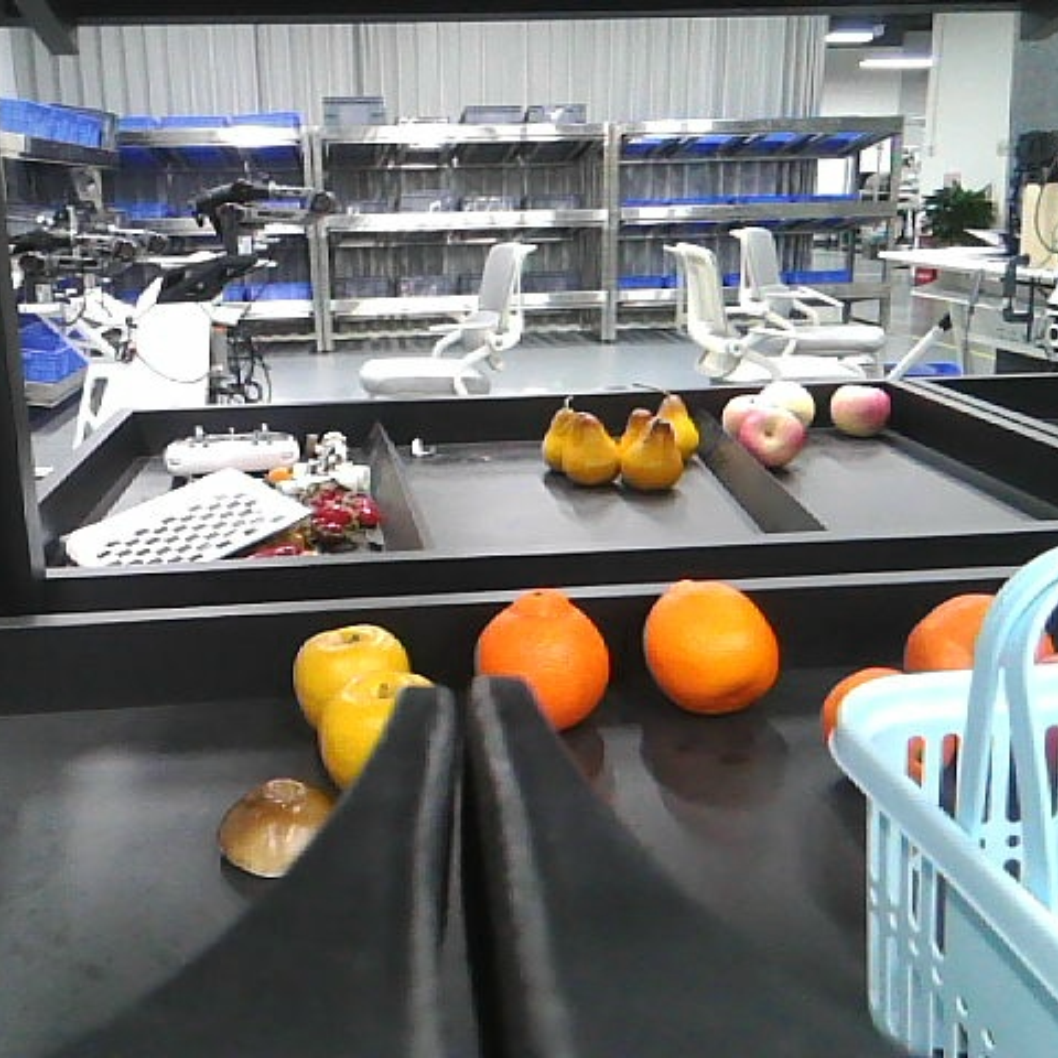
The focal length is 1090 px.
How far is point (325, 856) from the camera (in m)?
0.083
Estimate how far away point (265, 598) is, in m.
0.900
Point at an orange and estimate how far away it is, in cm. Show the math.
Location: (708, 640)
Endpoints: (711, 580), (711, 713)
Span in pixels = 713 - 580 = 133 px
True span ~ 9.2 cm
Depth = focal length * true span / span in pixels = 1090 * 9.2 / 133 = 75.4 cm
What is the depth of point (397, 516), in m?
1.163
